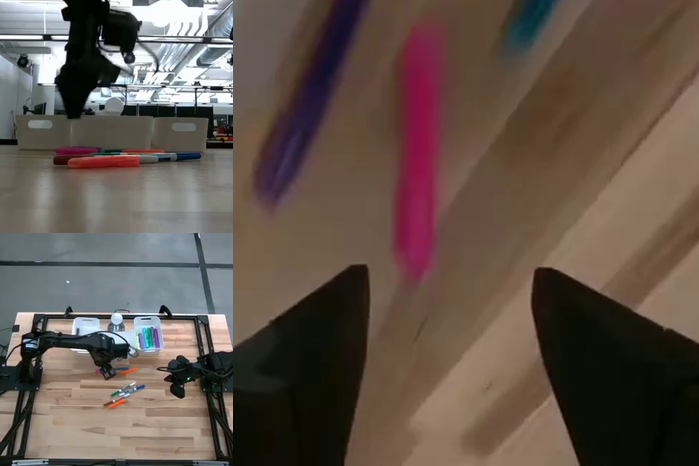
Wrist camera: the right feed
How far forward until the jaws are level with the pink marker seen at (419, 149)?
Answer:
6.9 cm
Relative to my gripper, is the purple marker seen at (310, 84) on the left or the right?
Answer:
Left
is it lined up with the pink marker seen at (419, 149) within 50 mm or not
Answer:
Yes
